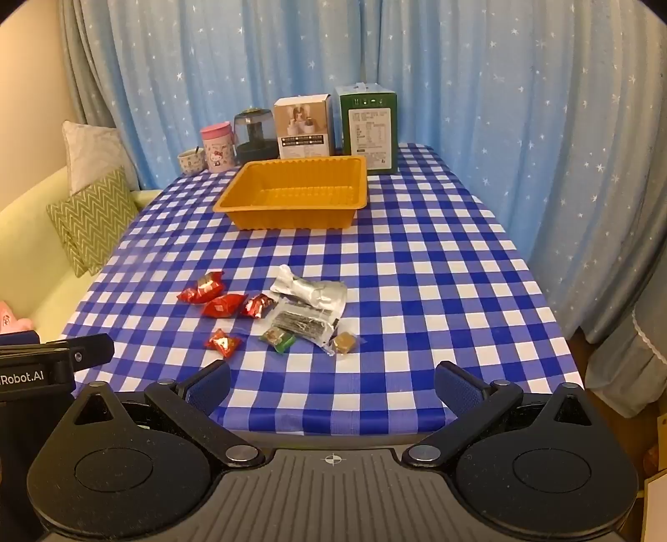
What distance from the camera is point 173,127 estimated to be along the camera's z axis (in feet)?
3.747

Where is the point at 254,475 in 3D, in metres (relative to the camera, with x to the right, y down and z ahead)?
(-0.015, 0.035, 0.050)

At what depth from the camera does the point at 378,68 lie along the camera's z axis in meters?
0.796

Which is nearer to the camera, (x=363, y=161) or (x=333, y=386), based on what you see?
(x=333, y=386)

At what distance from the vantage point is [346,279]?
0.456m

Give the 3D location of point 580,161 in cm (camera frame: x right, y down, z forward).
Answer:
(82.2, -42.1, 72.0)

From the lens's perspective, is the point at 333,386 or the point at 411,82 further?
the point at 411,82

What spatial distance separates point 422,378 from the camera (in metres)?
0.326

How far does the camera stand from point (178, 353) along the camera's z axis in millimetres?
375

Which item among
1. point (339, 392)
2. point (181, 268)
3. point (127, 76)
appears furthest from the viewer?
point (127, 76)

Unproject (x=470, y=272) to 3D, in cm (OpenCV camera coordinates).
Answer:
(21.2, -2.6, 44.5)

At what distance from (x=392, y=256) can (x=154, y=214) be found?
589 mm

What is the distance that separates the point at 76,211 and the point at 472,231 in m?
1.458

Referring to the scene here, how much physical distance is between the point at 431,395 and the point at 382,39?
3.187ft

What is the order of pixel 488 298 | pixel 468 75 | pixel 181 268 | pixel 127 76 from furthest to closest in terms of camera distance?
1. pixel 127 76
2. pixel 468 75
3. pixel 181 268
4. pixel 488 298

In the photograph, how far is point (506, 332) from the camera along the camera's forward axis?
35.7 cm

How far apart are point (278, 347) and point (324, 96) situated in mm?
655

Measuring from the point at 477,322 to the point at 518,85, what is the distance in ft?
2.695

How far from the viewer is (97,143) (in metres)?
1.075

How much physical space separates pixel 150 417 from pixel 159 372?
335mm

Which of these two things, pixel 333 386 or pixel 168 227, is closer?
pixel 333 386

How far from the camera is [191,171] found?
0.850 metres

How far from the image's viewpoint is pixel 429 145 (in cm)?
92.7
